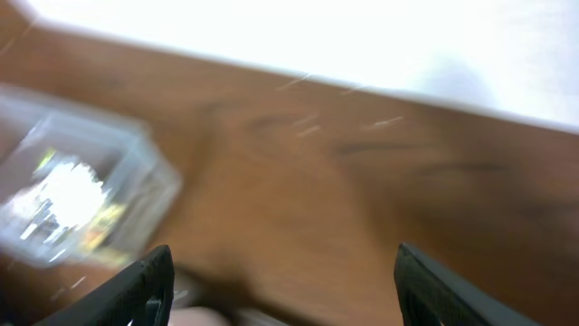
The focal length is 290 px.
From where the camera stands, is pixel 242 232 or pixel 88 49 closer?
pixel 242 232

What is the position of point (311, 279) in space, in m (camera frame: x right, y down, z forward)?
(0.024, 0.113, 0.281)

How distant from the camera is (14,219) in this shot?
369 millimetres

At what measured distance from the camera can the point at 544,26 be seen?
23.6 centimetres

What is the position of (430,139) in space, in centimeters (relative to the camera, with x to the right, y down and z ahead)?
(16.3, -2.6, 33.2)

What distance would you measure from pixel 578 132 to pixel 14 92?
0.83 m

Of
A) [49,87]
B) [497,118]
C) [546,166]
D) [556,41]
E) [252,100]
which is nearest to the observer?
[556,41]

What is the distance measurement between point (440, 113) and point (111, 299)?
36.8 centimetres

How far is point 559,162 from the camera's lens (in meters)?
0.29

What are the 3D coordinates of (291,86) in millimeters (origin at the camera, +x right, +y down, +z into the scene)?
(7, -105, 409)

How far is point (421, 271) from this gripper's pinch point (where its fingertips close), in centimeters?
4.0

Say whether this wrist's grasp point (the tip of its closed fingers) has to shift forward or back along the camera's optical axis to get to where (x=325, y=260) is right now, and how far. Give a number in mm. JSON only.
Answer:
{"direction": "forward", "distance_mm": 193}

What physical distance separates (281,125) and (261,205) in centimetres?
11.0

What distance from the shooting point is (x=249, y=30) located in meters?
0.38

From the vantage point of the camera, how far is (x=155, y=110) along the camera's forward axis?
437 mm

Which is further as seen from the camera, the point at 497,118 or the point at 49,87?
the point at 49,87

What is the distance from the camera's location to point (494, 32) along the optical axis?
0.26m

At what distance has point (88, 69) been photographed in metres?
0.52

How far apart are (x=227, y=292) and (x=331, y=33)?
11.63 inches

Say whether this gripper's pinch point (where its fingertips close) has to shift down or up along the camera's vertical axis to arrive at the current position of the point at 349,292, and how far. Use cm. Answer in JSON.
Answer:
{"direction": "down", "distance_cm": 8.5}

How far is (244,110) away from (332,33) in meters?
0.15

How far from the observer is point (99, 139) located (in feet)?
1.40

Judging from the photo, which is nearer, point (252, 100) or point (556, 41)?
point (556, 41)

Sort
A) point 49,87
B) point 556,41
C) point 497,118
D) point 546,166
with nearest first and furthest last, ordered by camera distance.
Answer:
1. point 556,41
2. point 546,166
3. point 497,118
4. point 49,87

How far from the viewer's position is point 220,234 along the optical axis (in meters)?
0.32

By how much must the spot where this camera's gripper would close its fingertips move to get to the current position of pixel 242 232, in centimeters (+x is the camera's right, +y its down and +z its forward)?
(-4.7, 4.1, 22.2)

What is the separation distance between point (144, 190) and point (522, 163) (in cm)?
39.0
